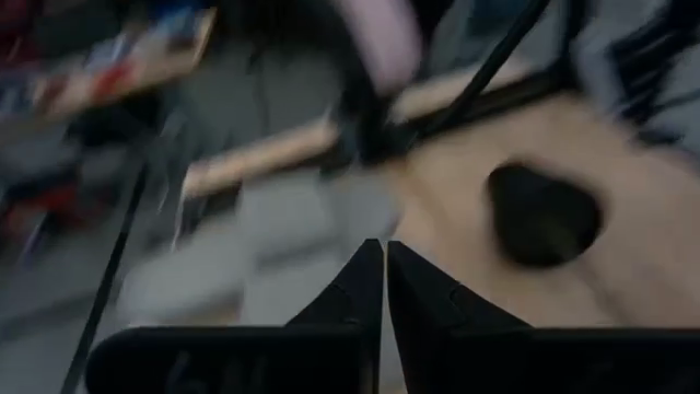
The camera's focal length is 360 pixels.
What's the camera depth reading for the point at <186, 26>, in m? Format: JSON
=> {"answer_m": 2.22}
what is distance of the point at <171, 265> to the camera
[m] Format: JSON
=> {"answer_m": 0.33}
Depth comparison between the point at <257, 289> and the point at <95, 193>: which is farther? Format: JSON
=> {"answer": "point at <95, 193>"}
